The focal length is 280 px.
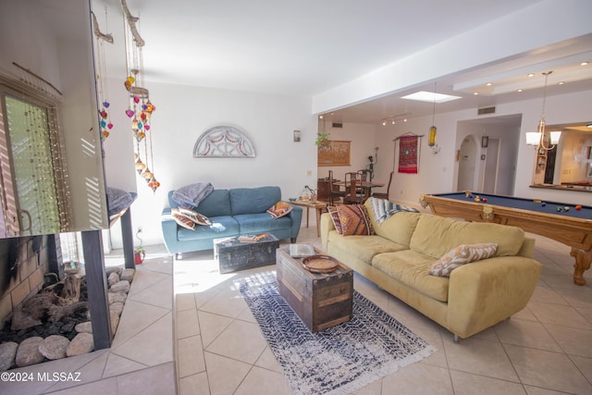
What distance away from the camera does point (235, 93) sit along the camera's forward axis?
450cm

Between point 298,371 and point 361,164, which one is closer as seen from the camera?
point 298,371

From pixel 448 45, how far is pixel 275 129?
2922 mm

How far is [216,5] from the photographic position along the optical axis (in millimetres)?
1988

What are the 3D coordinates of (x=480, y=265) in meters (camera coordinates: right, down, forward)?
(1.32, 0.48, 1.97)

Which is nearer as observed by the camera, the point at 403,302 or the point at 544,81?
the point at 403,302

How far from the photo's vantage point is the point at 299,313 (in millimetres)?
2322

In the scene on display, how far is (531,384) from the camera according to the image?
170 centimetres

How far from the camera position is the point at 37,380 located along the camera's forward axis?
134cm

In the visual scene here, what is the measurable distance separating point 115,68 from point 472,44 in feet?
10.7

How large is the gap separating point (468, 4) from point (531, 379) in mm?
2541

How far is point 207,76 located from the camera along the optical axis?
3729 mm

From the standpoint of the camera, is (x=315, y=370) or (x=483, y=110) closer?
(x=315, y=370)

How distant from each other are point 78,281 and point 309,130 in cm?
406

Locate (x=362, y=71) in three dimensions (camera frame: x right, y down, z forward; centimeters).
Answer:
(85, -161, 354)

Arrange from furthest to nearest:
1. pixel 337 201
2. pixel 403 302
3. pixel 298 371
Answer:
pixel 337 201
pixel 403 302
pixel 298 371

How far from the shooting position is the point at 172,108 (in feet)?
13.6

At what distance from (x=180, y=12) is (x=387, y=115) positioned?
5.66 meters

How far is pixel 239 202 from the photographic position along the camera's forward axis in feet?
14.4

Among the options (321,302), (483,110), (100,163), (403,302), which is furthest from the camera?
(483,110)

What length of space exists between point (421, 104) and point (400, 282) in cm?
432

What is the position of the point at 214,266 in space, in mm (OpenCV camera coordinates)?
(-1022, 866, 3441)

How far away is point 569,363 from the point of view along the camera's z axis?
1.87m
